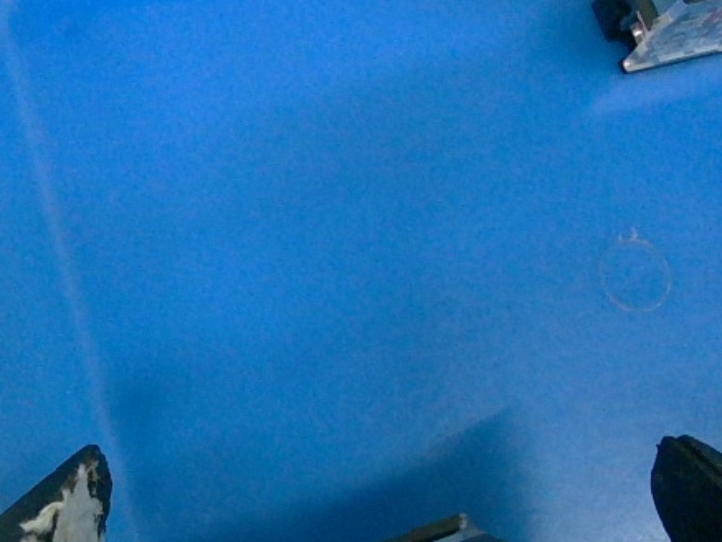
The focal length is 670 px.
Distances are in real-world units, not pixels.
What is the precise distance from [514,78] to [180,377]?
97 mm

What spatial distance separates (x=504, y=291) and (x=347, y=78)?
5.7cm

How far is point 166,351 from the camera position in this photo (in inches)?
4.91

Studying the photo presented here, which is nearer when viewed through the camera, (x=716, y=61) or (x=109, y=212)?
(x=109, y=212)

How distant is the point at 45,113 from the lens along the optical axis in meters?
0.137

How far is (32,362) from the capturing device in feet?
0.356

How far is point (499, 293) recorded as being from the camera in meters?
0.136

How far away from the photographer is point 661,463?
102mm

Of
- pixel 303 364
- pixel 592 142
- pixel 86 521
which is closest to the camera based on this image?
pixel 86 521

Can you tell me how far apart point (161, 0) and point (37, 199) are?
5.3cm

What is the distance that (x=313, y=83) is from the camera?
5.75 inches

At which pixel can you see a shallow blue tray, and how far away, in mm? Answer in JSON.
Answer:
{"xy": [283, 156], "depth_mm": 140}

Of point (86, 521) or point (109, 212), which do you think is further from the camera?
point (109, 212)

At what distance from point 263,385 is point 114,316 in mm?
32

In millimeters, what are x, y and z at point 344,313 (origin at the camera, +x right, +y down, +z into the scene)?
(-3, 8, 131)

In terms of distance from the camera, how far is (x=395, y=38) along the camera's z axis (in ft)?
0.498

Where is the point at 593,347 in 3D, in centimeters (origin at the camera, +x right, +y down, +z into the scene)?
(4.7, 1.6, 13.6)

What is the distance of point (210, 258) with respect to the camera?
0.431 ft
